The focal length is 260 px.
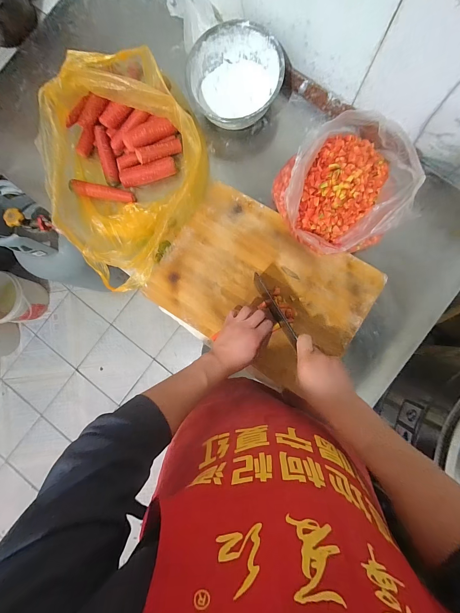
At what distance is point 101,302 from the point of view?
4.652 feet

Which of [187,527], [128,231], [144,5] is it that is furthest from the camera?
[144,5]

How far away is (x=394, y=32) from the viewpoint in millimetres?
422

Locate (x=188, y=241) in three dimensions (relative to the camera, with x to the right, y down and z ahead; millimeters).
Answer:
(-92, -144, 586)

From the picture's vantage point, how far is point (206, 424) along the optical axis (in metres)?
0.463

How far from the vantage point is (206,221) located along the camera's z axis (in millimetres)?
587

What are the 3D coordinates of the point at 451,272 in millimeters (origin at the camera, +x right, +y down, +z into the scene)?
(476, -73, 565)

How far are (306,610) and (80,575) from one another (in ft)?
0.532

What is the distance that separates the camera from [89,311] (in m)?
1.429

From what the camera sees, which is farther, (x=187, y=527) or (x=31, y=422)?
(x=31, y=422)

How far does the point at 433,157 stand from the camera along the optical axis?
544 millimetres

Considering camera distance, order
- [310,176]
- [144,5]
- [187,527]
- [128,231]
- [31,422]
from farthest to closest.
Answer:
[31,422]
[144,5]
[128,231]
[310,176]
[187,527]

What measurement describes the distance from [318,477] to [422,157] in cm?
65.0

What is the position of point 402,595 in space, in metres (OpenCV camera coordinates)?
(0.132, 0.221, 0.201)

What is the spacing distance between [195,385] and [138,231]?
0.358 meters

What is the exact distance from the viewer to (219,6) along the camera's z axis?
1.879 ft

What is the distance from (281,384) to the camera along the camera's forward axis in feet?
1.791

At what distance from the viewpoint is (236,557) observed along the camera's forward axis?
0.686 feet

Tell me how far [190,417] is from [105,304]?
110.7cm

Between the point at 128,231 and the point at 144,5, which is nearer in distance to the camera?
the point at 128,231

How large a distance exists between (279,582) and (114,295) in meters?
1.412

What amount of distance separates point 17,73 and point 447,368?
4.293 feet

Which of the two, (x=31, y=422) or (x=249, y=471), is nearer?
(x=249, y=471)
